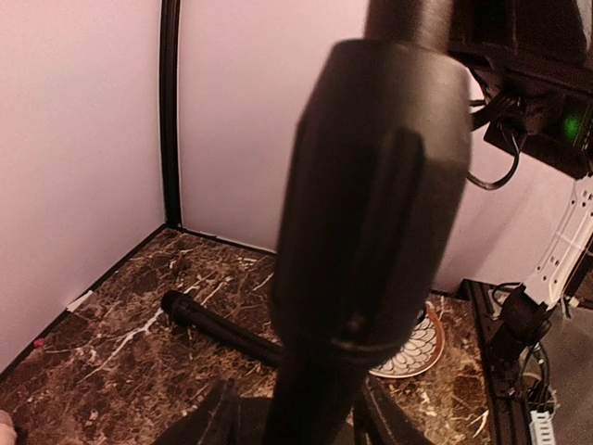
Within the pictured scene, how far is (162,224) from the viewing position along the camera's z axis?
0.764m

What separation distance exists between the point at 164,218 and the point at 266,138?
34.1cm

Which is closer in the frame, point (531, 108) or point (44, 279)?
point (531, 108)

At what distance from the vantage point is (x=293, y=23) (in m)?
0.512

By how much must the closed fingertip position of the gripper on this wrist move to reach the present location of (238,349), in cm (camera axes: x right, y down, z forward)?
(-7.6, 13.0, 34.6)

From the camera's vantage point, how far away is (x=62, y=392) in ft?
1.068

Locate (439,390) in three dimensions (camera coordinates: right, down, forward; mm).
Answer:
(228, 252, 399)

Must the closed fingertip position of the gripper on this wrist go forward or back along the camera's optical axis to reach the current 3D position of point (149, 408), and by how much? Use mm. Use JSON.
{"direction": "forward", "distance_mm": 251}

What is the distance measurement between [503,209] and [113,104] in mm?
799

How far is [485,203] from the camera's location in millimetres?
561

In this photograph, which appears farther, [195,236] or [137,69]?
[195,236]

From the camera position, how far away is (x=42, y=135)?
0.372 metres

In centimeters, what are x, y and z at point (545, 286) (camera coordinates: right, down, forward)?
(36.8, 9.0, 34.7)

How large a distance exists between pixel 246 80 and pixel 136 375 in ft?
1.839

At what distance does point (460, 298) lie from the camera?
24.40 inches

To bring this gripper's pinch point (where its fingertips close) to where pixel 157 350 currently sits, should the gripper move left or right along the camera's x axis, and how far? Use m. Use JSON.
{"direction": "left", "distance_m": 0.201}

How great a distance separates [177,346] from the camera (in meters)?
0.441

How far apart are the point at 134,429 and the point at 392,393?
0.355m

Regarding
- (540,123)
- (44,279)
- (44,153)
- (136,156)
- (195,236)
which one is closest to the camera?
(540,123)

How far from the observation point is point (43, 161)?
1.270 ft

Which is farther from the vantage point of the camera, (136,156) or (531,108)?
(136,156)

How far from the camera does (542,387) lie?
0.374m

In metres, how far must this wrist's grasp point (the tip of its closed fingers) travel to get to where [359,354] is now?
0.058

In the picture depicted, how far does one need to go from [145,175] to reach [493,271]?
818 millimetres

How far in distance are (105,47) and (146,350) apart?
0.514 metres

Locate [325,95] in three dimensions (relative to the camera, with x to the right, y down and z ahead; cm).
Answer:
(0.5, -1.7, 4.1)

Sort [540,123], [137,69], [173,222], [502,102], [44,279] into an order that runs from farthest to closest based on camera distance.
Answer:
[173,222]
[137,69]
[44,279]
[540,123]
[502,102]
